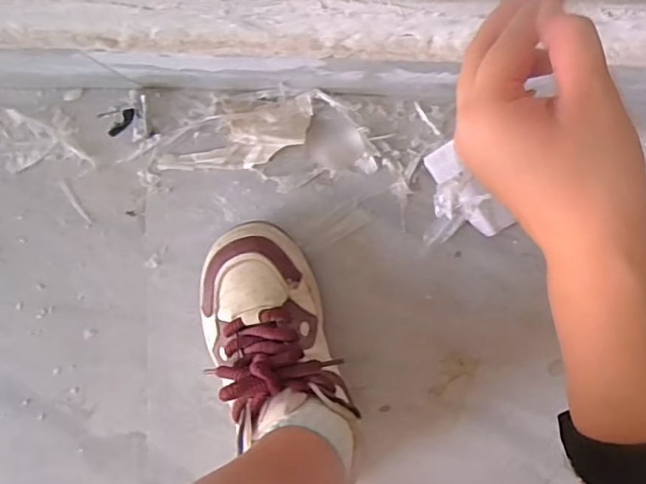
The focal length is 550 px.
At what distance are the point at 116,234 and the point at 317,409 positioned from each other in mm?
264

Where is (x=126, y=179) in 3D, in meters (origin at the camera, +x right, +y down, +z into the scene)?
(-0.185, -0.059, 0.535)

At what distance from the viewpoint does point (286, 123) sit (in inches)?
19.92

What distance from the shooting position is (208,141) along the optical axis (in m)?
0.530

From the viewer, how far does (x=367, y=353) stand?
526 millimetres

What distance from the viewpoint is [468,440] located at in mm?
511

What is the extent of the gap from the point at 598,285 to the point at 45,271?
508 mm

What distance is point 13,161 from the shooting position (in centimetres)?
54.5

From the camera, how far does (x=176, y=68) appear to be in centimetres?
45.1

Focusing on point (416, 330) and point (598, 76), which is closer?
point (598, 76)

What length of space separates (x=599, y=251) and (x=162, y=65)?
365 mm

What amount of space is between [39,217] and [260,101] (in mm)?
241

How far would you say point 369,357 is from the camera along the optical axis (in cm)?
52.7

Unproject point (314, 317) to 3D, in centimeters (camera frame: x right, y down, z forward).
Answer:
(-0.7, 6.5, 47.7)

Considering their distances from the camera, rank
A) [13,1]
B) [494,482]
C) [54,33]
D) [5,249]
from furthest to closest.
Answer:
[5,249] > [494,482] > [54,33] > [13,1]

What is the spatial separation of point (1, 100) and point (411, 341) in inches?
17.55

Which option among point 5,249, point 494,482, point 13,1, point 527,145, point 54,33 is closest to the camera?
point 527,145

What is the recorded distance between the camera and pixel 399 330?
52.0 centimetres

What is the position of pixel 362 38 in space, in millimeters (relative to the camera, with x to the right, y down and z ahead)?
(27, -140, 380)

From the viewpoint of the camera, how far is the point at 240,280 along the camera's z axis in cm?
46.8

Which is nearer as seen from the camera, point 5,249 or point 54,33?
point 54,33

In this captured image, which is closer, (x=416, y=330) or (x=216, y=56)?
(x=216, y=56)

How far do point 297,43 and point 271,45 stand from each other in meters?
0.019
